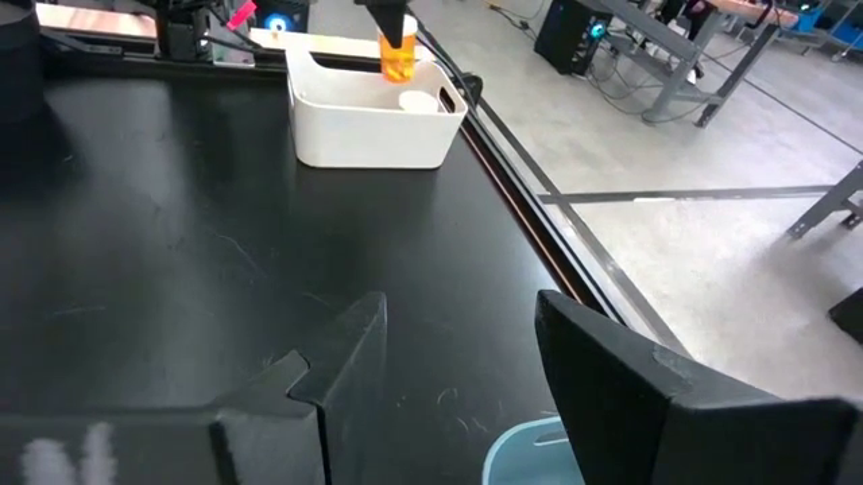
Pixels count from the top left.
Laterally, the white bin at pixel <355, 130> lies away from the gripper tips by 88 mm to the left.
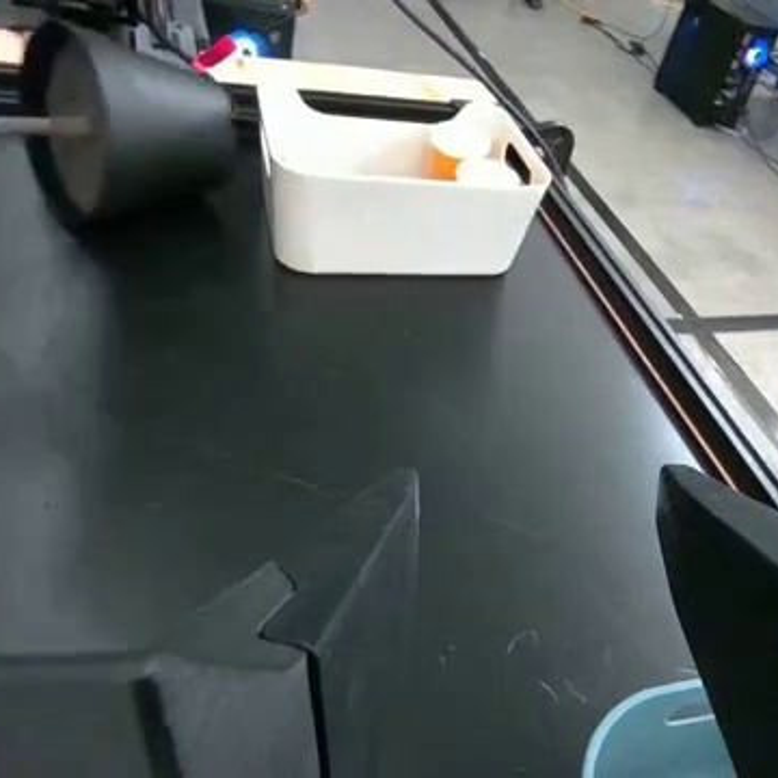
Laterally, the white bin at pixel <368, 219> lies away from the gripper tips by 88 mm to the left.
